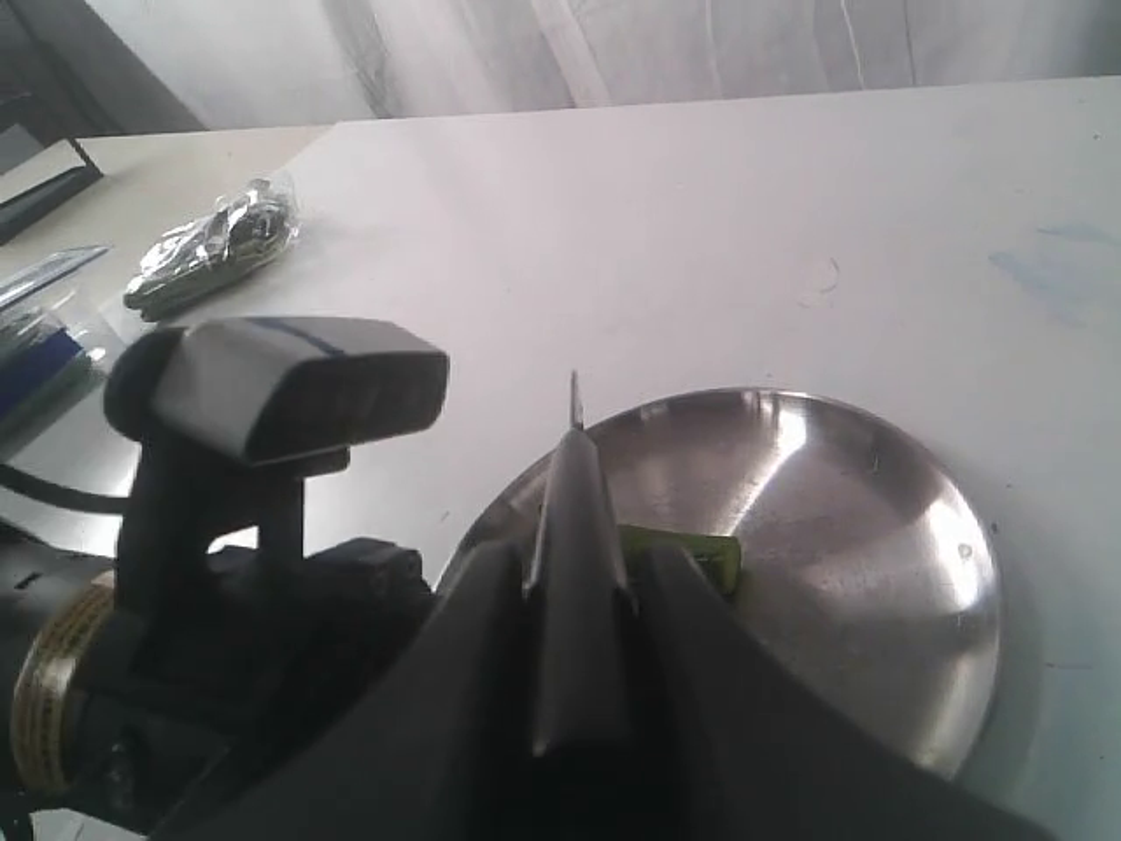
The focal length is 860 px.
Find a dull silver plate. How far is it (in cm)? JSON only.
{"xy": [869, 591], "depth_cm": 35.9}
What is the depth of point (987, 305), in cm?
46.6
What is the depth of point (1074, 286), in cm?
45.2
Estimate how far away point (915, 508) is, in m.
0.372
